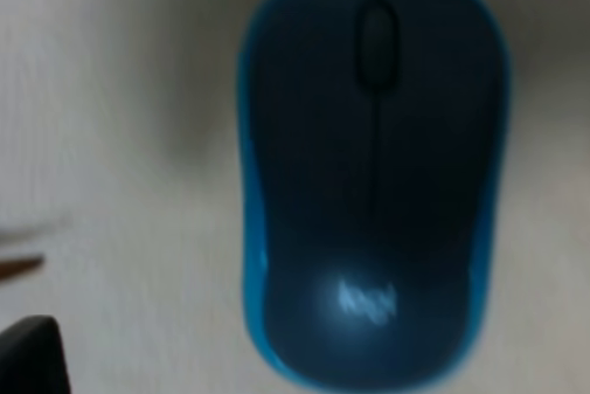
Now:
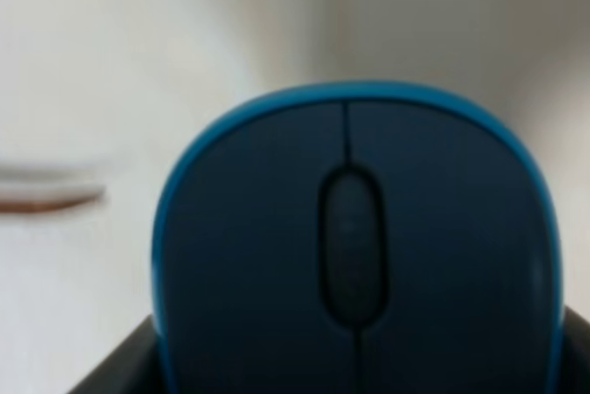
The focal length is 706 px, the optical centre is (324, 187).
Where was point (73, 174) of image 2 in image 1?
[6, 238]
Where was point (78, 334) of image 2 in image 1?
out of view
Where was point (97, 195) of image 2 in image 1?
[35, 262]
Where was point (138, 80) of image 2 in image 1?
[77, 135]
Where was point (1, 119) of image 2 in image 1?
out of view
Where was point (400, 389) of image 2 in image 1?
on the gripper
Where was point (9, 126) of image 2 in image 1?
out of view
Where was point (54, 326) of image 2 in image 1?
out of view
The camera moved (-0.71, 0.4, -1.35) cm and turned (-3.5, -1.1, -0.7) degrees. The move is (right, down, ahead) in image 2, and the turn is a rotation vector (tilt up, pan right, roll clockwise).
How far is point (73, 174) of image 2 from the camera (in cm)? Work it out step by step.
Match in image 1: (6, 238)
Lens distortion: small
Without the rotation = (6, 238) rotated by (3.5, 1.1, 0.7) degrees = (23, 191)
Parallax in x = 23 - 73 = -50 px
Pixels from centre = 23 - 324 = -301 px
Depth = (focal length * move right - pixels from centre * move ahead) / parallax = (706 * (-0.71) - (-301) * (-1.35)) / (-50) = (-501.26 - 406.35) / (-50) = -907.61 / (-50) = 18.2 cm
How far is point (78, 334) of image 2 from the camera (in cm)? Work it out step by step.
Match in image 1: out of view, so can't triangulate
Depth ≈ 20.0 cm
